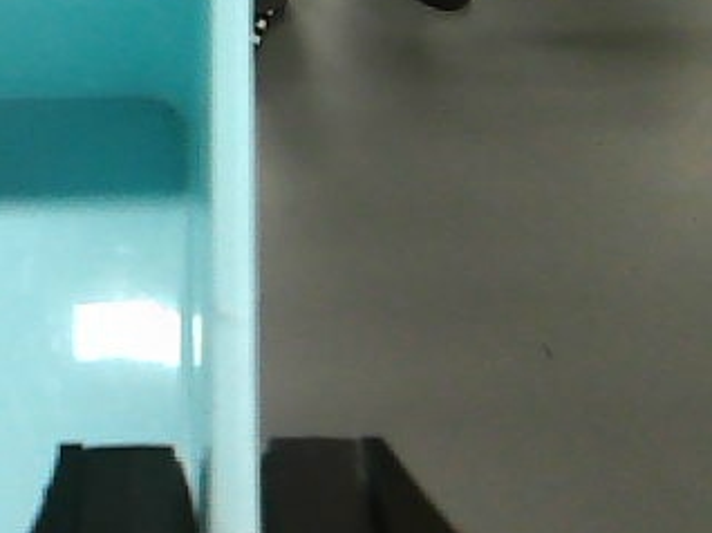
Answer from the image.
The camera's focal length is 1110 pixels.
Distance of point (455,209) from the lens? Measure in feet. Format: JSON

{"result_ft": 5.1}

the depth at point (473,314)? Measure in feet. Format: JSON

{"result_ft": 4.8}

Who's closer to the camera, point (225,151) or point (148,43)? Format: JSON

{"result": "point (225,151)"}

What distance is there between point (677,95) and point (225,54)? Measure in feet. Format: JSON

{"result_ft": 5.5}

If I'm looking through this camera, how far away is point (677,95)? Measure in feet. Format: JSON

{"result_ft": 5.6}

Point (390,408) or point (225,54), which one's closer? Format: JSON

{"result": "point (225,54)"}

